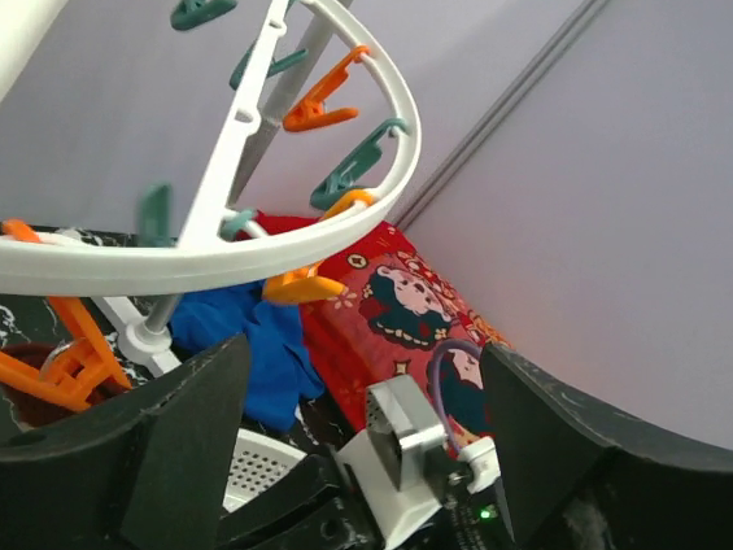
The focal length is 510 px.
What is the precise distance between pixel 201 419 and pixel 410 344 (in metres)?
0.688

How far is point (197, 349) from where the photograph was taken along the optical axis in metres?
0.668

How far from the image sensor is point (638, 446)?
71 mm

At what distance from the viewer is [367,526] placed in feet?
0.770

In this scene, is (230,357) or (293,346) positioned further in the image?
(293,346)

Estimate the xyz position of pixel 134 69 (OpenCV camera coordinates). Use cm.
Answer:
(-26.6, -23.6, 58.3)

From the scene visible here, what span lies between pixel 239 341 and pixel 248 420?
570 mm

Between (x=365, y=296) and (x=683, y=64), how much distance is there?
25.44 inches

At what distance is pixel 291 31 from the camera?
65.0 cm

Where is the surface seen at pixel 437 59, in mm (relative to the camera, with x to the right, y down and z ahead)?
(117, -355, 832)

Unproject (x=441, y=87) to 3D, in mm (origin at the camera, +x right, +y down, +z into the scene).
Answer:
(132, -329, 889)

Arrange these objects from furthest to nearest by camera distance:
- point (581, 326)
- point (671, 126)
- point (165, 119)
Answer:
point (581, 326) → point (671, 126) → point (165, 119)

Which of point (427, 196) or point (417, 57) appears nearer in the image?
point (417, 57)

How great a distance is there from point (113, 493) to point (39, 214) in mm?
726

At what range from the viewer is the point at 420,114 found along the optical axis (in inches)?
36.04

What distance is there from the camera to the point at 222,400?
0.118m

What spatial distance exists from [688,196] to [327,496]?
824 mm

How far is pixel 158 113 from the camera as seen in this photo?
643 mm

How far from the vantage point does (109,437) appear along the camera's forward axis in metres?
0.071

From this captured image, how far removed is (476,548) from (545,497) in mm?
198

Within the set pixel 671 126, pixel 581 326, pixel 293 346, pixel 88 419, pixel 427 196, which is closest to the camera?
pixel 88 419

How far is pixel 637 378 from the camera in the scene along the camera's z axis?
85.6 centimetres

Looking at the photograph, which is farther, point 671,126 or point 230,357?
point 671,126
